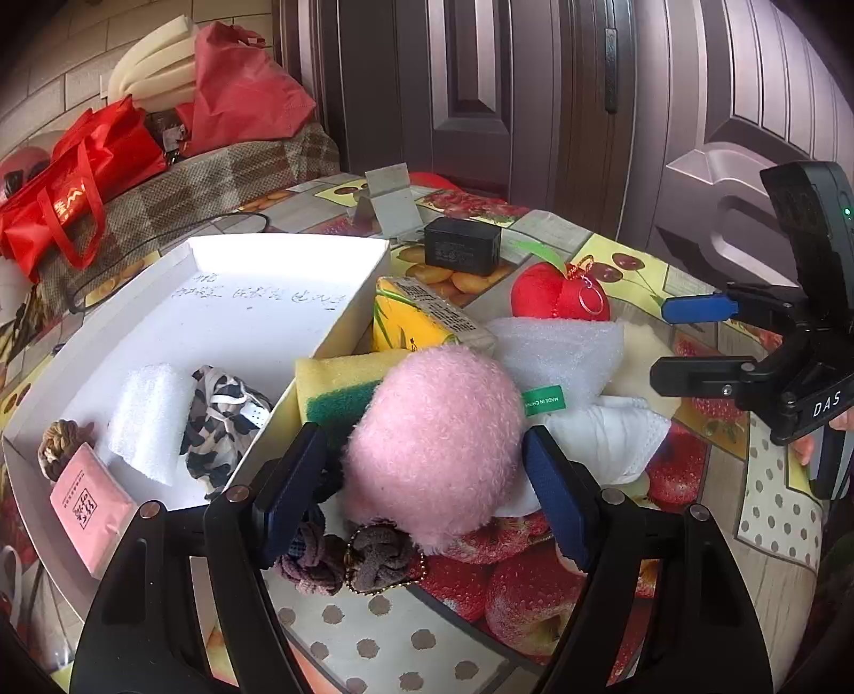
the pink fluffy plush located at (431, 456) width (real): 2.2 in
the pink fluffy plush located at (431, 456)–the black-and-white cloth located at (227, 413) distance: 3.8 in
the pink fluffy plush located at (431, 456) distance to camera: 3.8 in
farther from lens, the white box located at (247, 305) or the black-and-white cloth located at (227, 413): the white box
